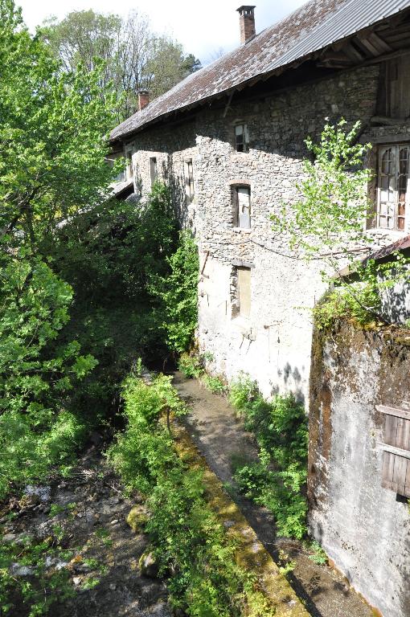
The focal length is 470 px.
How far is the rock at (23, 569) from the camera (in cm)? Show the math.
Edge pixels: (11, 568), (33, 573)
Physical size ≈ 36.8 cm
Size in pixels = √((33 - 11)² + (573 - 568)²) = 23 px
Distance = focal length × physical size / size in pixels = 470 × 36.8 / 23 = 752.0 cm
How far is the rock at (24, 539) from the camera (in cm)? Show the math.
Edge pixels: (14, 539), (33, 539)
Physical size ≈ 32.5 cm
Size in pixels = 33 - 14 = 19 px
Distance = focal length × physical size / size in pixels = 470 × 32.5 / 19 = 803.9 cm
